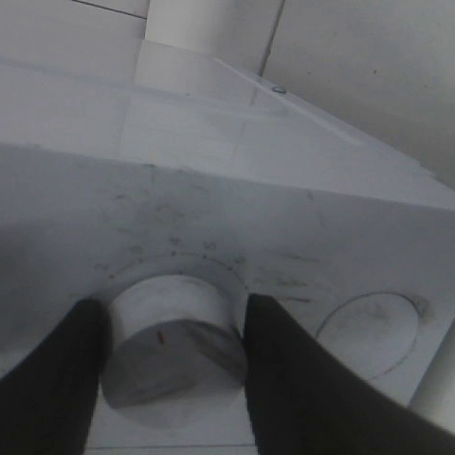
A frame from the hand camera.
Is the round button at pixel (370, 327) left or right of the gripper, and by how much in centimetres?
6 cm to the right

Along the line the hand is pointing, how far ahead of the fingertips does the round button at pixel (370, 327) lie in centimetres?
2 cm

